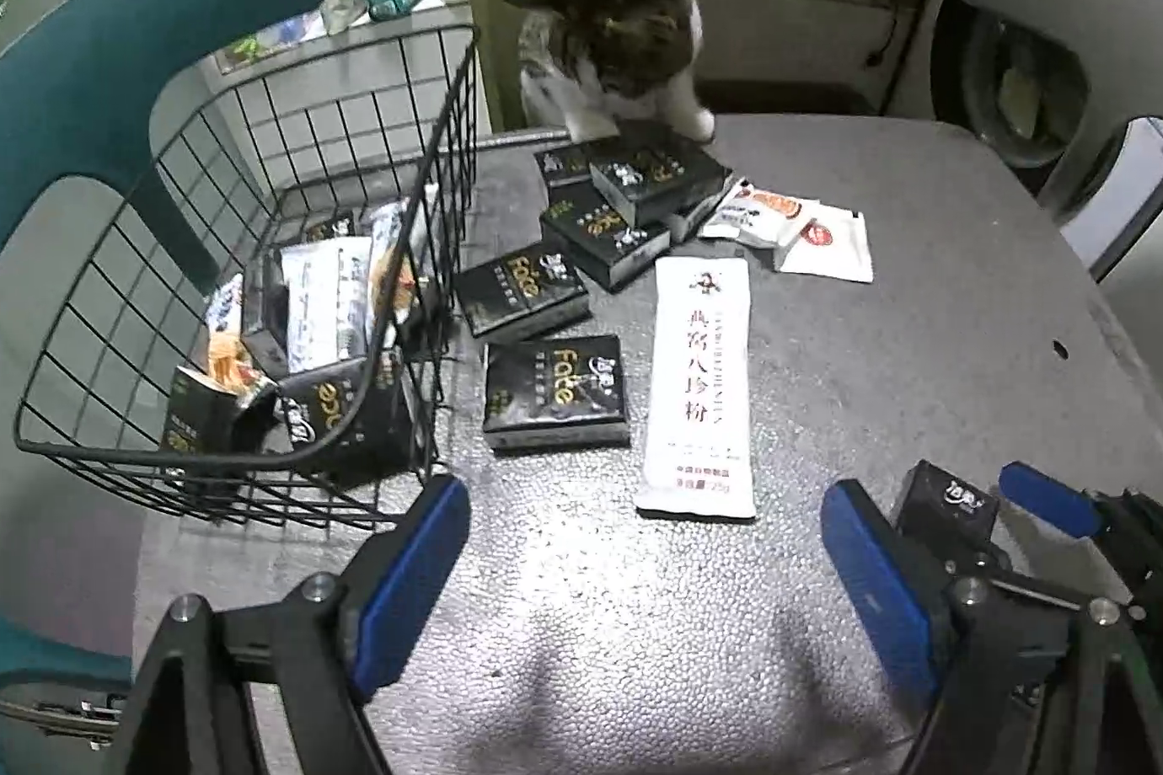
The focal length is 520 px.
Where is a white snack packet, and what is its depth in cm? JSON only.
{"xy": [697, 457], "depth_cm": 22.2}
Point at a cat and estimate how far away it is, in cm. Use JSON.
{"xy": [613, 31], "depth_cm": 24.3}
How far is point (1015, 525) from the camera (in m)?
0.210
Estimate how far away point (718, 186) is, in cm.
29.1
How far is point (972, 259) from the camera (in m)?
0.309
